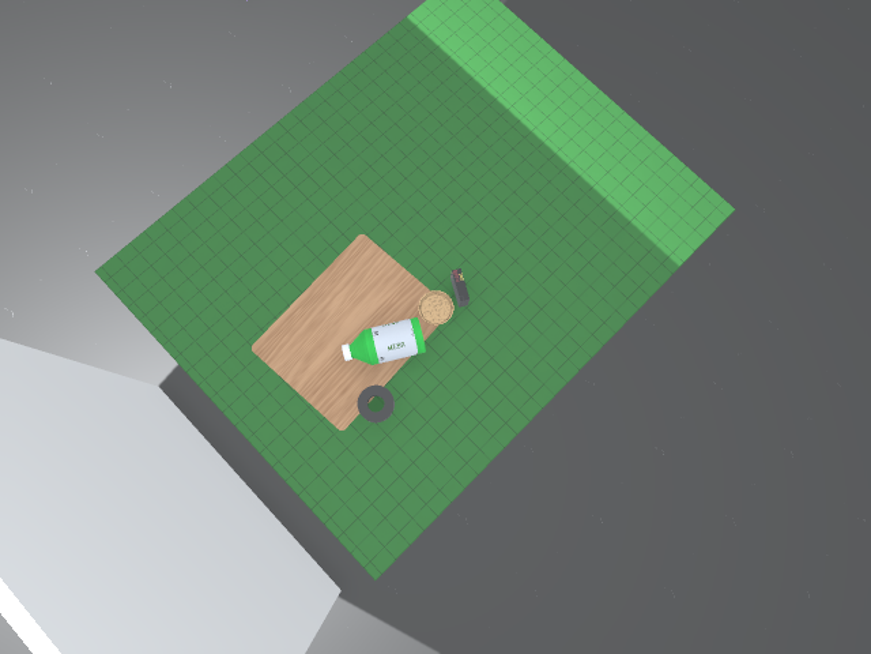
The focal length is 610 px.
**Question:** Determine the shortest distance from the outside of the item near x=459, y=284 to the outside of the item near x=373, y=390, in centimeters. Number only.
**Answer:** 21.5

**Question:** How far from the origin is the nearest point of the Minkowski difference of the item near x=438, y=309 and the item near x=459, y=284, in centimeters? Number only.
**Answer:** 1.1

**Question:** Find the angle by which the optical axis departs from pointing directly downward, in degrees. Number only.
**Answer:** 13

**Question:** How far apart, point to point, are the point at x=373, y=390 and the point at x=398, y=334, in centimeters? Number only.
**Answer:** 11.8

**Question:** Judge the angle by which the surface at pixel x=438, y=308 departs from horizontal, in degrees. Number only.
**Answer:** 0

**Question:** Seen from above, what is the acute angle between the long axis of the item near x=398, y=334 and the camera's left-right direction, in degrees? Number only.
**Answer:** 14

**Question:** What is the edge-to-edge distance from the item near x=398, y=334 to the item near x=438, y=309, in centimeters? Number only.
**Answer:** 1.2

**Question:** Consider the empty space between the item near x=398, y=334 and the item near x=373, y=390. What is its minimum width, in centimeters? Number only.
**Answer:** 3.8

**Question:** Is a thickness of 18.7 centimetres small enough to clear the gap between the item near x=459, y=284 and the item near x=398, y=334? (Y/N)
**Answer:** N

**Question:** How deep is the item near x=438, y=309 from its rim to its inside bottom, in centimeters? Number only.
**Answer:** 1.2

